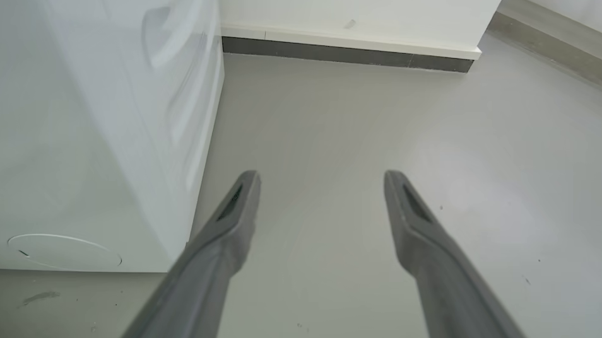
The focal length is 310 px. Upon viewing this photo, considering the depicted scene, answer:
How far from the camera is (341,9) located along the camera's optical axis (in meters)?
0.75

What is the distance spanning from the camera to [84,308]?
41.6 centimetres

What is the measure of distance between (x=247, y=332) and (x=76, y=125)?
328mm

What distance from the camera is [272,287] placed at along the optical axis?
458 mm

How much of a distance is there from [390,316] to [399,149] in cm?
35.1

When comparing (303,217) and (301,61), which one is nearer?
(303,217)

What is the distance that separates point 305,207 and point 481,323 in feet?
1.62

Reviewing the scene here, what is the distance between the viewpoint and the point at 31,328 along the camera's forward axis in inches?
15.54

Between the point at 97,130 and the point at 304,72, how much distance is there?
659mm

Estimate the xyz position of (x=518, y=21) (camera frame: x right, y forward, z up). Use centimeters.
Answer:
(78.5, 105.8, 53.5)

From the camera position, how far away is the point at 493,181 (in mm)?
628

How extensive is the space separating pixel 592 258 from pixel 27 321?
2.902ft

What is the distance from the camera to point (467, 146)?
69.1cm

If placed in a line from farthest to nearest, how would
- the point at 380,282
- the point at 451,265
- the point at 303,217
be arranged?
the point at 303,217
the point at 380,282
the point at 451,265

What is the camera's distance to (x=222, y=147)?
0.63 meters

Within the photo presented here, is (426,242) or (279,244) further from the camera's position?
(279,244)

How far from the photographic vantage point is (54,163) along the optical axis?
0.24 metres

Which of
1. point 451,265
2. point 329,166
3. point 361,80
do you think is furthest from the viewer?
point 361,80

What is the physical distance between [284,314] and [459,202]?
0.39 m

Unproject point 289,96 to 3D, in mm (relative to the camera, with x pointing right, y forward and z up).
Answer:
(-27, 750, 174)

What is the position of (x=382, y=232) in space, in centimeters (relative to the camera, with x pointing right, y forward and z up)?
(14.0, 53.2, -10.9)

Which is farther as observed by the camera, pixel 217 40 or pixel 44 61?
pixel 217 40

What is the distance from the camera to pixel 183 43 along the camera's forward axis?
404mm
